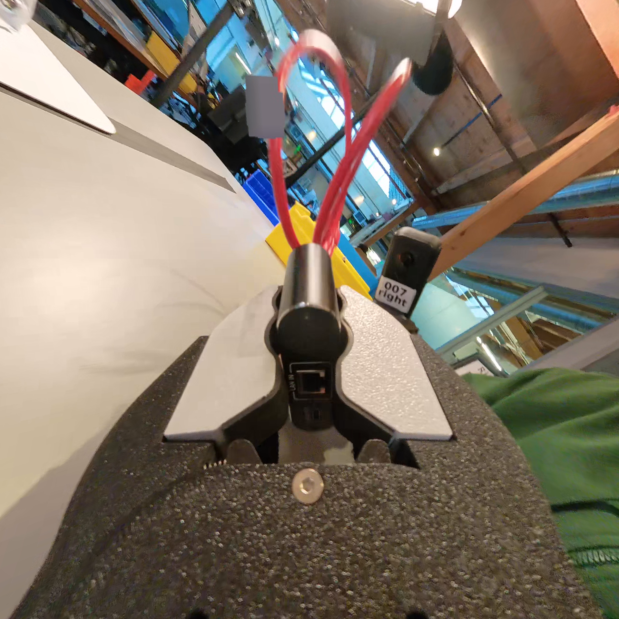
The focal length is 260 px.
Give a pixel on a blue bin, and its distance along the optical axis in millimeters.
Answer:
(258,187), 820 millimeters

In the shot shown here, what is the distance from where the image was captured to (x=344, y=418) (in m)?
0.072

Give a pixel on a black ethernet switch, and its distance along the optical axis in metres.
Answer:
(308, 321), 0.089 metres

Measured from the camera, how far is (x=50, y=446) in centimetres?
9.6

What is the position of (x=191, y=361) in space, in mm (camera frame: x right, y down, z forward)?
(-37, 16, 83)

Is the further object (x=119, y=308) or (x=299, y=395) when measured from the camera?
(x=119, y=308)

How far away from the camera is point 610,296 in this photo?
2135mm

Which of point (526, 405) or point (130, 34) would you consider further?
point (130, 34)

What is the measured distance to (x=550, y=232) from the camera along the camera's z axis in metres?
3.541

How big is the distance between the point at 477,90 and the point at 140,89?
4.309m

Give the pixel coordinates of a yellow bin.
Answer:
(284,241)

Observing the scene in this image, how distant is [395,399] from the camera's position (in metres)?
0.071

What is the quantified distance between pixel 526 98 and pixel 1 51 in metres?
2.514

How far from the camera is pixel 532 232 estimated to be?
12.722 ft

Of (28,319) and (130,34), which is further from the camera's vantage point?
(130,34)

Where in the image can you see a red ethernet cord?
(280, 187)

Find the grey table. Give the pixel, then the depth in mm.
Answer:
(100,268), 164 mm

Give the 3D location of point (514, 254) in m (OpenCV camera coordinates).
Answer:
(2.980, -0.804, 3.778)

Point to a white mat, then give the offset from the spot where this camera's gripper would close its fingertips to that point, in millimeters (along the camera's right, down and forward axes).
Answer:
[50, 80], offset (-247, -209, 104)

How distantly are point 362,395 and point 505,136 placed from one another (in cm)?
424.1

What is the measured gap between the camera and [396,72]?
126 mm

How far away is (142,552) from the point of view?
4.2 centimetres

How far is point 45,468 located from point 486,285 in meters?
5.871
